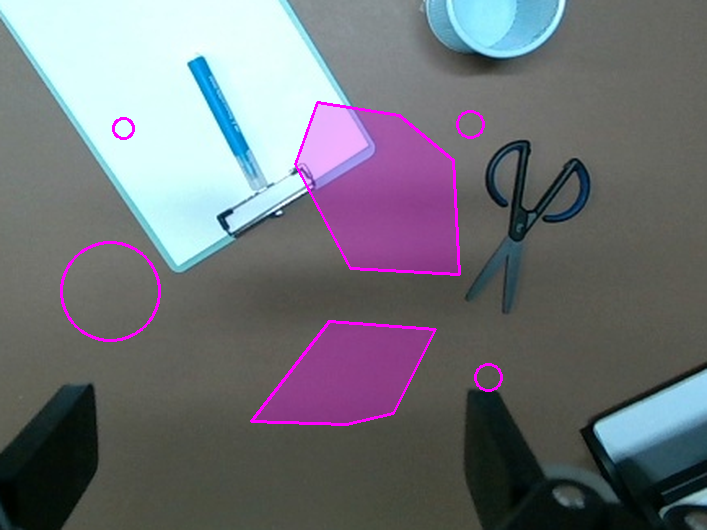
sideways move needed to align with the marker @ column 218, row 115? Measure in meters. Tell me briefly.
Should be 0.081 m left.
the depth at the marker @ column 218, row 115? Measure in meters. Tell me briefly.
It's about 0.557 m away.
